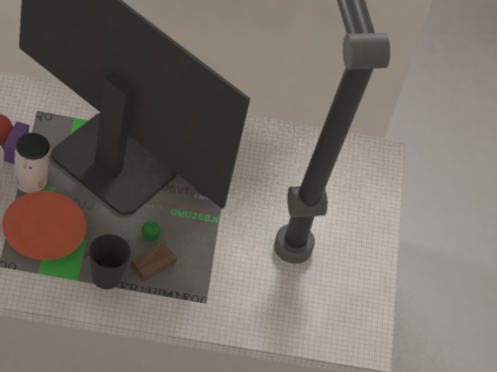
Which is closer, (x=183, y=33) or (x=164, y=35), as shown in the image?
(x=164, y=35)

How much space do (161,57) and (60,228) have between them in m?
0.451

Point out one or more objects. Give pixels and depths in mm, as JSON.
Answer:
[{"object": "can", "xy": [31, 162], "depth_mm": 3266}, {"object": "cup", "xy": [108, 260], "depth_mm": 3268}]

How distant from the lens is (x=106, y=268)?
317.1 cm

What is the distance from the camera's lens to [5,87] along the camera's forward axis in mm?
3503

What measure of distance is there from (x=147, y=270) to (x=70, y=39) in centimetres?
47.3

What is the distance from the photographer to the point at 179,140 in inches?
125.94

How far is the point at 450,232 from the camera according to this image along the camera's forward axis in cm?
437.0

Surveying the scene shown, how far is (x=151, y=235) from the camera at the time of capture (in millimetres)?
3304

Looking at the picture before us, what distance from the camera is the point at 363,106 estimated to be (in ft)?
12.857

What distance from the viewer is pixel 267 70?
12.631 ft

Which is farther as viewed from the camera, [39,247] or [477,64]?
[477,64]

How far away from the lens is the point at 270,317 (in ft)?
10.724

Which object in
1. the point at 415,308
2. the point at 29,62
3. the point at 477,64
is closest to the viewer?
the point at 29,62

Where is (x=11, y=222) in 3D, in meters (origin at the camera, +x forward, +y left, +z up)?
(3.295, 0.464, -0.072)

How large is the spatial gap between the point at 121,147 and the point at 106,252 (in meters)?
0.219

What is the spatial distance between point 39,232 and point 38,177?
0.108 metres

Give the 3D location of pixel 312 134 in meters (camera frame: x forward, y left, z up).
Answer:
(3.548, -0.135, 0.109)
